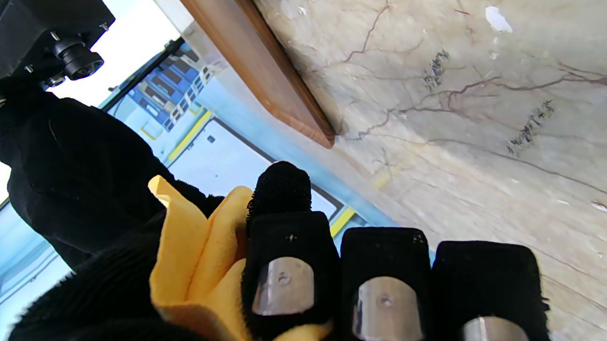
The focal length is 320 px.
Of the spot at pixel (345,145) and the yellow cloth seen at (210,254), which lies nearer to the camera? the yellow cloth seen at (210,254)
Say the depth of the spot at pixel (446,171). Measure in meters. 0.241m
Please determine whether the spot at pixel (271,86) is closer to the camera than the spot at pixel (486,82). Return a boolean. false
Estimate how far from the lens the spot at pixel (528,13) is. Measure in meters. 0.110m
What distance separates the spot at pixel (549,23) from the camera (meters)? 0.106m
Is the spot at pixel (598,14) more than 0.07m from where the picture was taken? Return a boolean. true
